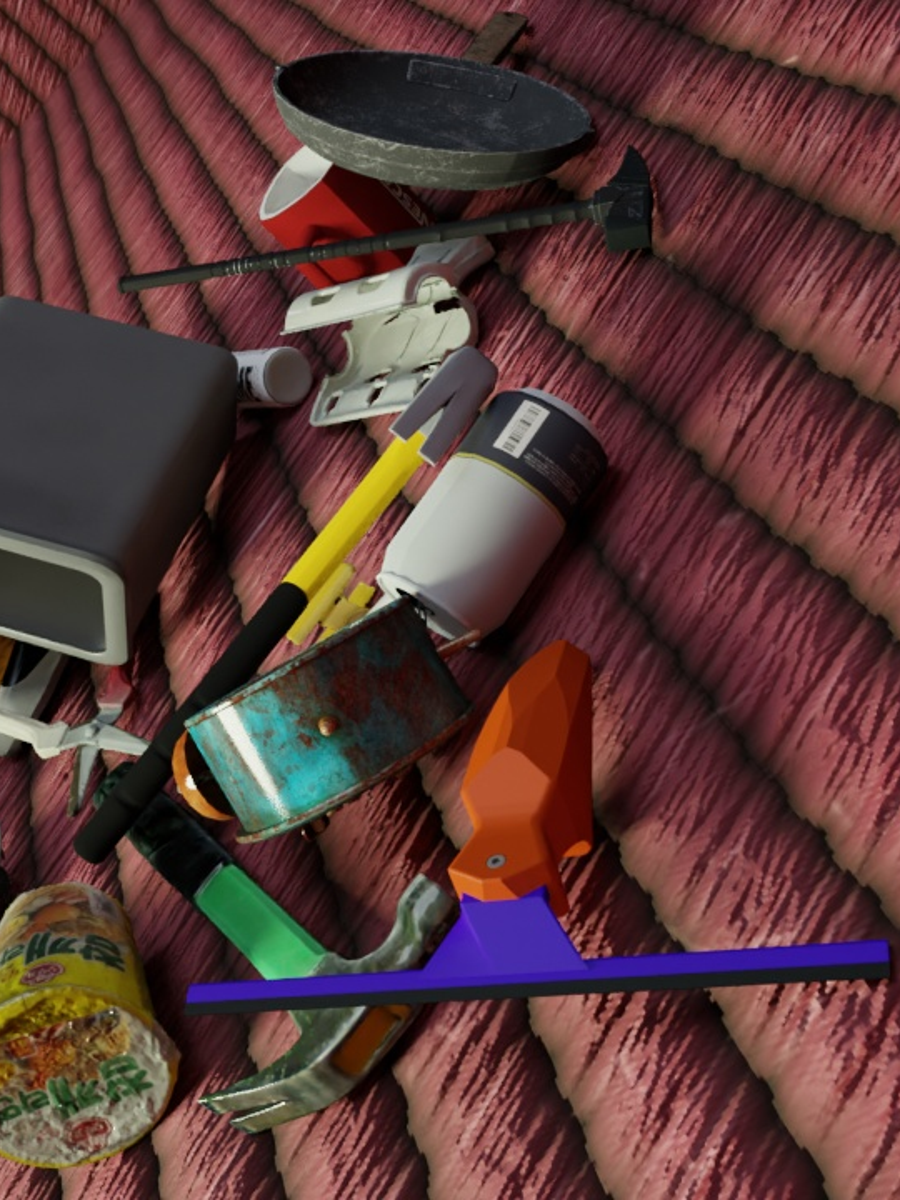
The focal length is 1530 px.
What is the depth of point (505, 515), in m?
0.688
